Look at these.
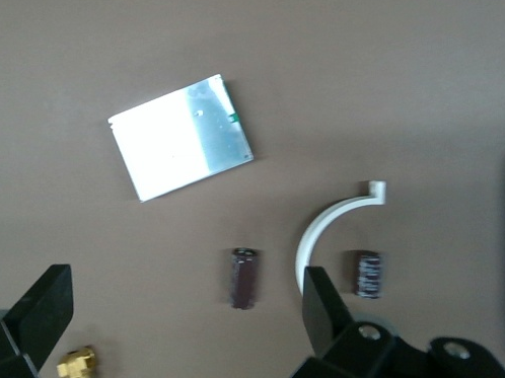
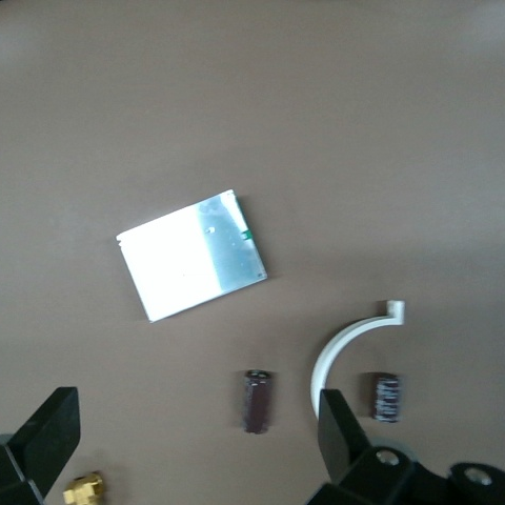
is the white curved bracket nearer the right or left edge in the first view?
right

